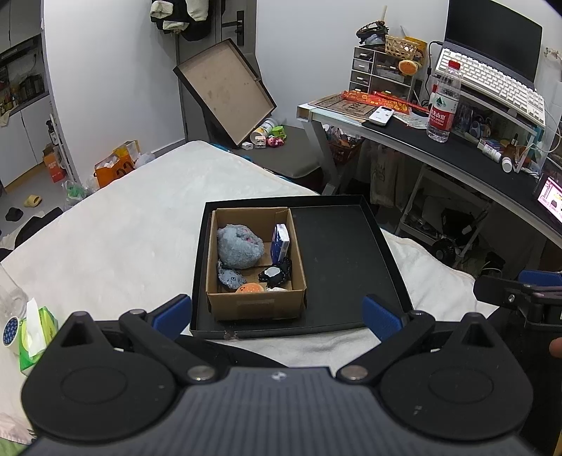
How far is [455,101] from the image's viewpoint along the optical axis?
45.5 centimetres

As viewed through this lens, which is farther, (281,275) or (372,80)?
(372,80)

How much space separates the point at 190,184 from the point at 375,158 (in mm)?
654

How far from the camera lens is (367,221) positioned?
0.639m

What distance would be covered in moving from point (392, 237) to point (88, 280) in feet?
2.407

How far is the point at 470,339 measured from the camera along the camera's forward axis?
0.233 ft

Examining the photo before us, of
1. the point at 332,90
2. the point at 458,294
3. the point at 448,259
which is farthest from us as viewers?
the point at 332,90

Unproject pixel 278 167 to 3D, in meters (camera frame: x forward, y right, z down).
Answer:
(0.880, 0.004, -0.234)

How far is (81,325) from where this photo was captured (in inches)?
2.80

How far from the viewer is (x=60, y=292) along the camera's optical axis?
446mm

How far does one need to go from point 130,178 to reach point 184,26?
1.017 metres

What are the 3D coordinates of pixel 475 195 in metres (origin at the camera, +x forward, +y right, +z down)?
(0.656, 0.637, -0.130)

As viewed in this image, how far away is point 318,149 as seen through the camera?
31.06 inches

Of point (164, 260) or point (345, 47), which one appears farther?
point (345, 47)

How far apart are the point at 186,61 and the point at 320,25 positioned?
578 mm

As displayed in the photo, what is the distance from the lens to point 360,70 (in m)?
0.729

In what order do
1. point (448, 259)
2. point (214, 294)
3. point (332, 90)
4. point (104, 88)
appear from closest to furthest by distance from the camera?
point (214, 294) < point (448, 259) < point (332, 90) < point (104, 88)

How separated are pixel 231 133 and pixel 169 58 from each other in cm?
112.1

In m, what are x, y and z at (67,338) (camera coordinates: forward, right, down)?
(0.063, -0.072, 0.036)

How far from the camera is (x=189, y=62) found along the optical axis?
786 millimetres

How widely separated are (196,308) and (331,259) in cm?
29.8

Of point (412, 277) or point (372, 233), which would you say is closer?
point (412, 277)

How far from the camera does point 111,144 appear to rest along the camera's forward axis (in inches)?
55.10
